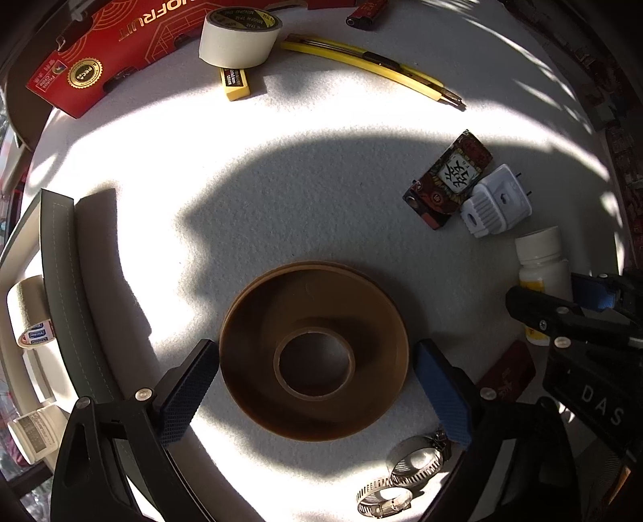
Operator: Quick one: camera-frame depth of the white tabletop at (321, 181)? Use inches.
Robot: Roughly 4.5 in from the viewpoint.
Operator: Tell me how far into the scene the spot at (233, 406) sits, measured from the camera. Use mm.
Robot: Depth: 111 mm.
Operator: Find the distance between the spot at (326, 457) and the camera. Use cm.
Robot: The depth is 11.1 cm.
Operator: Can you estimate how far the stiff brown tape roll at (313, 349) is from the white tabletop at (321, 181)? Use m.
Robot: roughly 0.080 m
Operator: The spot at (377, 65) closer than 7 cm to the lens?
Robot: nope
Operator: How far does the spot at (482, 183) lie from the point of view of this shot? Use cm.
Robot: Maybe 9.8 cm.
